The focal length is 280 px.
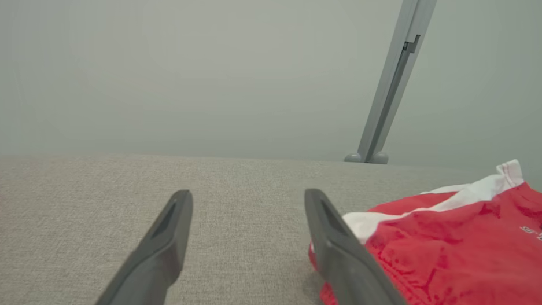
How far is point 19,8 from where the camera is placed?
47.6cm

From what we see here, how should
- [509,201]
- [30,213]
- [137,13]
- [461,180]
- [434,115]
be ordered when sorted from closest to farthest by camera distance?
[30,213] < [509,201] < [461,180] < [137,13] < [434,115]

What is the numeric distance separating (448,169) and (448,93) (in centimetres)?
35.1

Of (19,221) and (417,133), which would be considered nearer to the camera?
(19,221)

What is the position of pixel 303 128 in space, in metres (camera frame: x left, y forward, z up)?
(-0.073, 0.653, 0.054)

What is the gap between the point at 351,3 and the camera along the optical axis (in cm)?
54.8

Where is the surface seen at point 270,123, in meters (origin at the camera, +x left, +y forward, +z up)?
(0.001, 0.637, 0.063)

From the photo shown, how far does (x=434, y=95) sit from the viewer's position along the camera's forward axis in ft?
2.17

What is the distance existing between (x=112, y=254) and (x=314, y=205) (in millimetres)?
168

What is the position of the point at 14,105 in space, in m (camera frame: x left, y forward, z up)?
(0.521, 0.548, 0.098)

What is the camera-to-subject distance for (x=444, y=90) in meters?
0.66

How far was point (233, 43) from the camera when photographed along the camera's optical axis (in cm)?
55.4

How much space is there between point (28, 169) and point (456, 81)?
0.78 metres

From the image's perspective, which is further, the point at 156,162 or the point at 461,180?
the point at 461,180

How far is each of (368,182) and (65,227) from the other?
29.8 cm

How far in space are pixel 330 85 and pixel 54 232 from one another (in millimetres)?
543

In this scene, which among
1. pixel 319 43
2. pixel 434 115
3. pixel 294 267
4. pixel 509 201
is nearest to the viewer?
pixel 294 267

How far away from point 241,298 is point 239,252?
3.9cm

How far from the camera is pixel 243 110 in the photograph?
616 mm

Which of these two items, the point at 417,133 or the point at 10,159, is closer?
the point at 10,159

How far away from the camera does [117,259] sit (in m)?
0.19

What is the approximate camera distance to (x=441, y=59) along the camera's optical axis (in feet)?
2.05

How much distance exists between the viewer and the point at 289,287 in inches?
7.10
